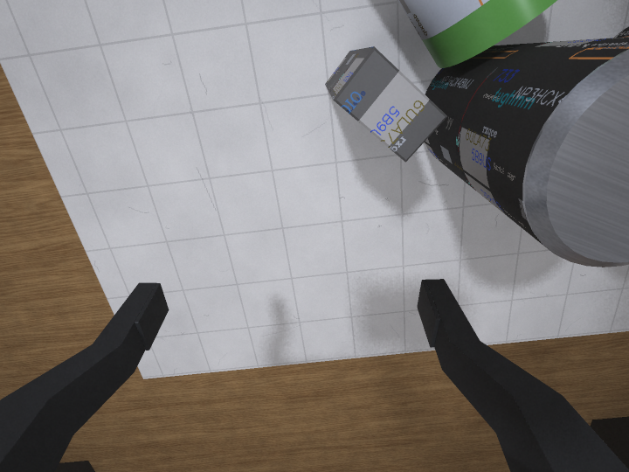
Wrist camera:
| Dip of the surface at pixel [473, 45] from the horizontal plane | 48 degrees |
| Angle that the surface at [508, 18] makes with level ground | 19 degrees |
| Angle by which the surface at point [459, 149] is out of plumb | 0 degrees |
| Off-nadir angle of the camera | 26 degrees |
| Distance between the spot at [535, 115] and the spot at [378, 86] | 4.8 cm |
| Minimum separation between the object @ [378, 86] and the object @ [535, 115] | 1.4 cm |
